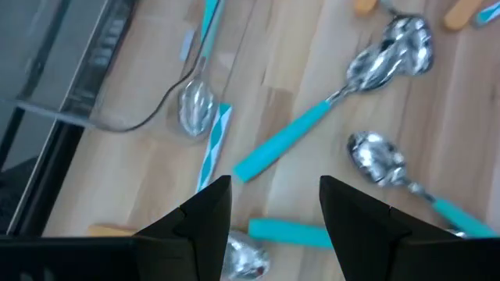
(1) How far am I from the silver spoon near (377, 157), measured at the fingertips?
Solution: 14.0 cm.
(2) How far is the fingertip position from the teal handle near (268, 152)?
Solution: 12.7 cm.
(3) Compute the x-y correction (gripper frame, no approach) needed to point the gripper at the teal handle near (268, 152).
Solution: 0.4 cm to the right; 3.4 cm down.
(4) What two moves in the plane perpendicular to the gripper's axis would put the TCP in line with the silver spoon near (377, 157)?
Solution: 9.5 cm to the right; 2.8 cm down.
